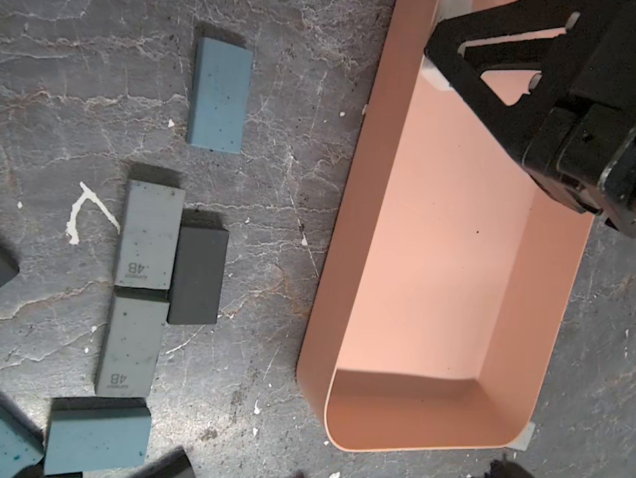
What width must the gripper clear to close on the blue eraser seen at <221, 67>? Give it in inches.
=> 1.0 in or so.
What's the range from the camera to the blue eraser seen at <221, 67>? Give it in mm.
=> It's about 197 mm away.
